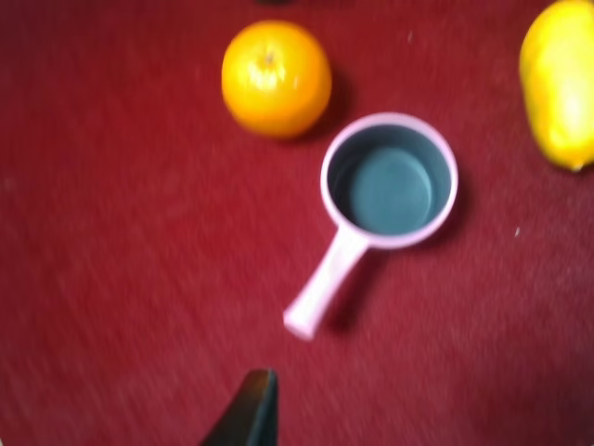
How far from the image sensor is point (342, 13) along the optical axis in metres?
0.426

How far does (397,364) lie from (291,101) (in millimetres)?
185

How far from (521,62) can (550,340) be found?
0.191 meters

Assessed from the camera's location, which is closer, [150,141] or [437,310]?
[437,310]

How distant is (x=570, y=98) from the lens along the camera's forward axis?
36.1 centimetres

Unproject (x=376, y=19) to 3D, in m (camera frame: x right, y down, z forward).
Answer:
(0.055, -0.154, 0.424)

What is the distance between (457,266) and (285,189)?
130mm

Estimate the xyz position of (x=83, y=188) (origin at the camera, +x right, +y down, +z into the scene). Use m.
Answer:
(-0.156, -0.026, 0.405)

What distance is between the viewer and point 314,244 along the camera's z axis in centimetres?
39.2

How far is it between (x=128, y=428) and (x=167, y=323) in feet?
0.233

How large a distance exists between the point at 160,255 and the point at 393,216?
164 millimetres

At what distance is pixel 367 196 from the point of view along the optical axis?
394 mm

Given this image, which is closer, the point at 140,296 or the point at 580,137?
the point at 580,137

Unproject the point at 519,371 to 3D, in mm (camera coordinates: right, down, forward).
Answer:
(142, 96, 373)

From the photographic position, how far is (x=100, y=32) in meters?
0.429

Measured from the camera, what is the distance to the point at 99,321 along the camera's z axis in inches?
15.21

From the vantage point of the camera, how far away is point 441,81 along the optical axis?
0.413 meters

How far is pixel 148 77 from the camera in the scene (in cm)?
42.1

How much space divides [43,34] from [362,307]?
12.34 inches

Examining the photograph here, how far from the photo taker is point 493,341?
377 mm
